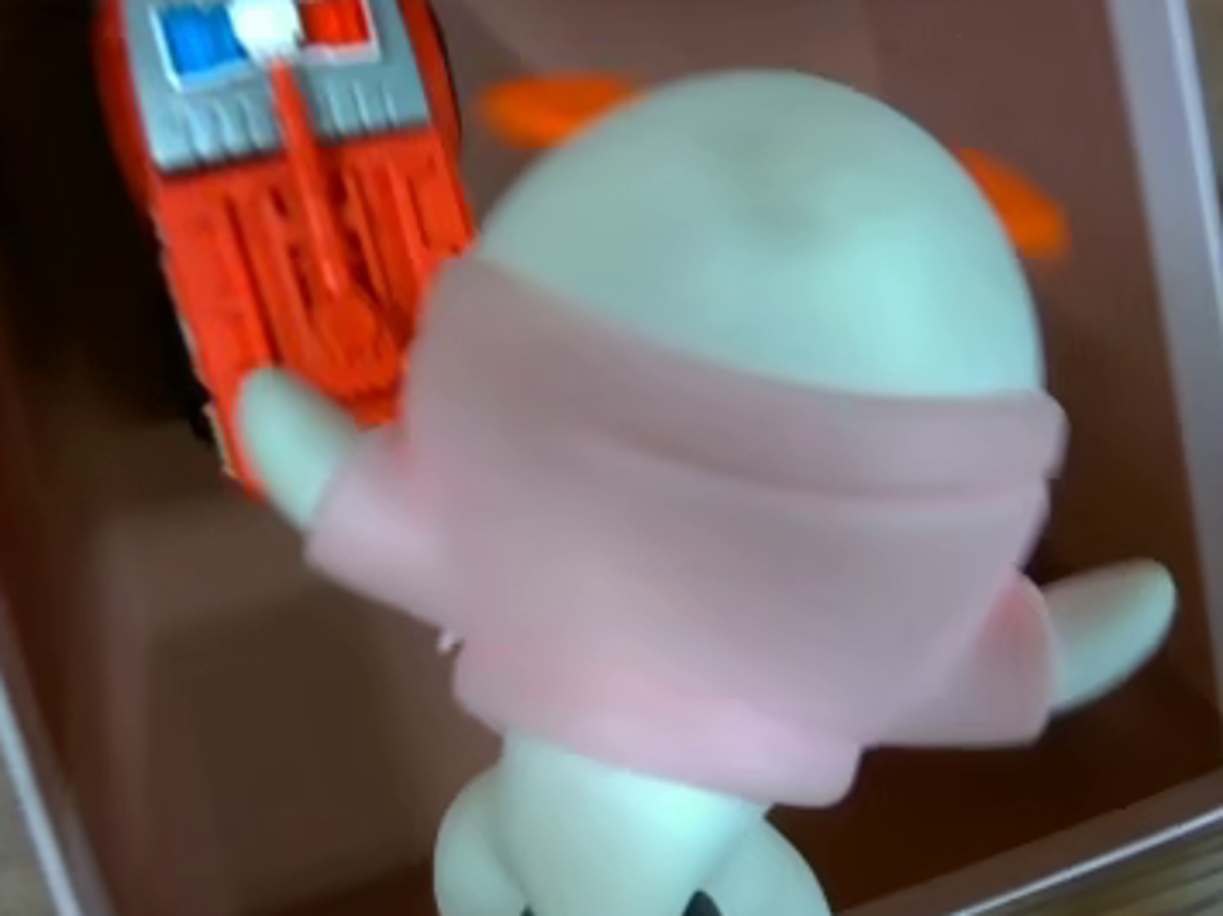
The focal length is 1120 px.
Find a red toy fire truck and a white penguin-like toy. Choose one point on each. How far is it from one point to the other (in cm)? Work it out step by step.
Red toy fire truck: at (266, 32), depth ≈ 16.8 cm
White penguin-like toy: at (694, 494), depth ≈ 7.2 cm
Difference in the image plane ≈ 9.6 cm
Depth difference = 16.8 − 7.2 = 9.6 cm
Total distance = √(difference in the image plane² + depth difference²) = √(9.6² + 9.6²) = 13.6 cm
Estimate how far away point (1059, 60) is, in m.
0.20
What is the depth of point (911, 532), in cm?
7.3
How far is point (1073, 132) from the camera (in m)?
0.20
